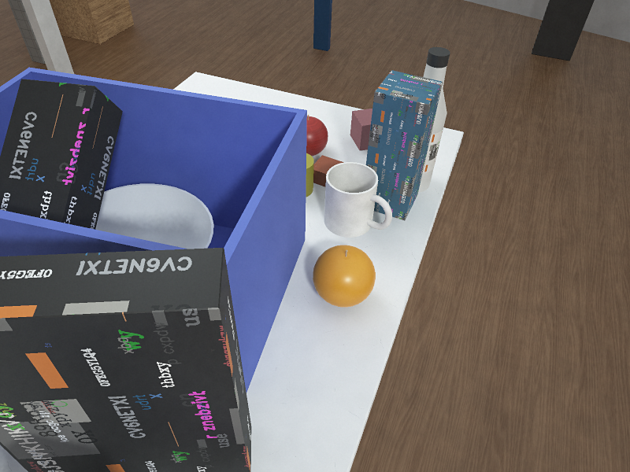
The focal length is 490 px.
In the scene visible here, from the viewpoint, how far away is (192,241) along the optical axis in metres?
0.63

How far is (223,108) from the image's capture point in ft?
1.98

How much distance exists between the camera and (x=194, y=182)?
2.309ft

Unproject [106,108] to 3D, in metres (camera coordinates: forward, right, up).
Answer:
(0.563, -0.239, 0.146)

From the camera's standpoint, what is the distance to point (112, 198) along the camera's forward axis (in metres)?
0.64

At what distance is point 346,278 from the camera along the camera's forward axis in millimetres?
601

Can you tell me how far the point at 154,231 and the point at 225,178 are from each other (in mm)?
120

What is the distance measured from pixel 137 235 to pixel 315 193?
30.0 centimetres

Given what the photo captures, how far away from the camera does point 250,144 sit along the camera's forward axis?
2.069 ft

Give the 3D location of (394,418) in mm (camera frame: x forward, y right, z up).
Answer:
(1327, 217, -496)

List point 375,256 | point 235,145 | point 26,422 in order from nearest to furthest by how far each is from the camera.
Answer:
point 26,422, point 235,145, point 375,256

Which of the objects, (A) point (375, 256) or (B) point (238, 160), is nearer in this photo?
(B) point (238, 160)

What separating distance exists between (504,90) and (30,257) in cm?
274.7

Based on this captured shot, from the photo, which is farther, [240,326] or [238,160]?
[238,160]

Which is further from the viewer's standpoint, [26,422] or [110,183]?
[110,183]

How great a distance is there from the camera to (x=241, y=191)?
0.69 meters

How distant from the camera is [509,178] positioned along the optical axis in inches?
82.73

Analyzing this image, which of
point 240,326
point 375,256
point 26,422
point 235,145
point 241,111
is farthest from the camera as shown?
point 375,256

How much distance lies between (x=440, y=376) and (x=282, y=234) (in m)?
1.01

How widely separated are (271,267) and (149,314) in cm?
27.0

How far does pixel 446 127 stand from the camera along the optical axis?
2380 millimetres

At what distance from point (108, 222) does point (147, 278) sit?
1.205 ft

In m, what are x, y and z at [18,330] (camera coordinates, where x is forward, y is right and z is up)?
(0.298, -0.181, -0.058)
